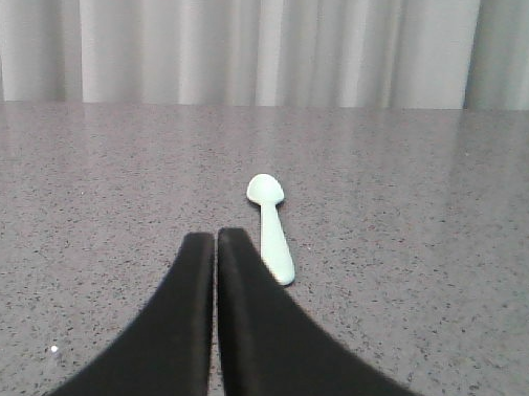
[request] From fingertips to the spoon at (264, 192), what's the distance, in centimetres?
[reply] 33.7 cm
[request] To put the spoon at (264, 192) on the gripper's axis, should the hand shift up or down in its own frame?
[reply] down
